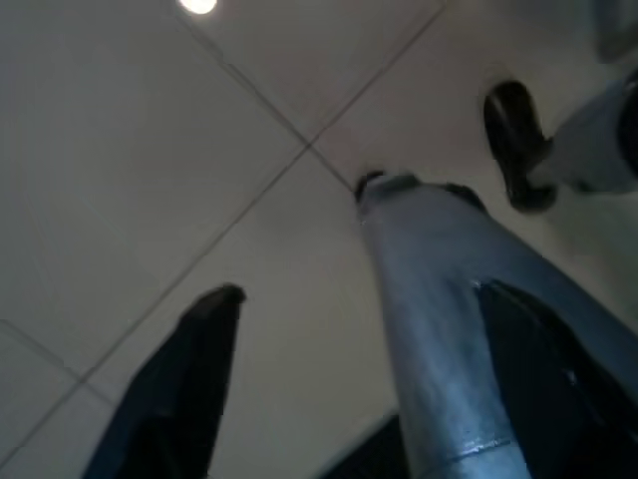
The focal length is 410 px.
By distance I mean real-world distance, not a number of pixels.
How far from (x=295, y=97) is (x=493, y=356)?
0.525 m

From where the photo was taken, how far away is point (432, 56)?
22.25 inches

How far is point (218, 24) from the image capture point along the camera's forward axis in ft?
1.790

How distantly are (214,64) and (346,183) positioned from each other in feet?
0.811

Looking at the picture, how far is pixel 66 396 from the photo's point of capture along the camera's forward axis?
2.228 feet

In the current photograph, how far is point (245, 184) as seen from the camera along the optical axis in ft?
1.952

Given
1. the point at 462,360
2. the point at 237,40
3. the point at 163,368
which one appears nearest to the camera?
the point at 163,368

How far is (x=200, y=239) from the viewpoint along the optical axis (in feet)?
2.012

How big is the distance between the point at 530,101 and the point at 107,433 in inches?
24.89

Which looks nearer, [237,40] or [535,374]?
[535,374]

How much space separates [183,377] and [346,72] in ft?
1.822

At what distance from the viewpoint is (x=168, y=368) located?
7.5cm

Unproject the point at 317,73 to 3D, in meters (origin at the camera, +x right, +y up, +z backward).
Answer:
(-0.007, 0.227, -0.563)

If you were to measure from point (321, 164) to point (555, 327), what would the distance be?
53.6cm

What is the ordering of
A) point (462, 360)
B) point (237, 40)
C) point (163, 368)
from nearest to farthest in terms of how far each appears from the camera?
point (163, 368) → point (462, 360) → point (237, 40)

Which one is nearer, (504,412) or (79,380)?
(504,412)

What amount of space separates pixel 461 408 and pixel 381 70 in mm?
542

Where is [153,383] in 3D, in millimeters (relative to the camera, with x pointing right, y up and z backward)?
(-31, -27, -73)

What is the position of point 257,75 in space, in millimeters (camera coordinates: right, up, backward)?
(-91, 224, -561)

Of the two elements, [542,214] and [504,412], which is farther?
[542,214]

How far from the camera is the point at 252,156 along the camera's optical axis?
0.587 m

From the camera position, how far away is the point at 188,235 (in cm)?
61.1

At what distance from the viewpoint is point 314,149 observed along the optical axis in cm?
58.7
